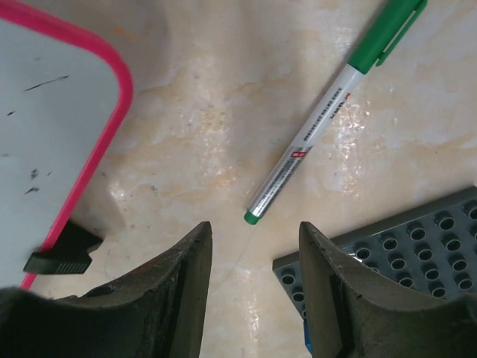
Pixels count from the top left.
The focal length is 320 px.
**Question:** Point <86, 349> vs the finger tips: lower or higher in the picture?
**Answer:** lower

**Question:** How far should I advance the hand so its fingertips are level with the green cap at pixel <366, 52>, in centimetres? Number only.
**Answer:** 5.8

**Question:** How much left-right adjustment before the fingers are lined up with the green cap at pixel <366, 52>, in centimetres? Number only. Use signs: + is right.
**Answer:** 5.0

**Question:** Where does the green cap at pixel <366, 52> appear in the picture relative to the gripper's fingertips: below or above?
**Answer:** above

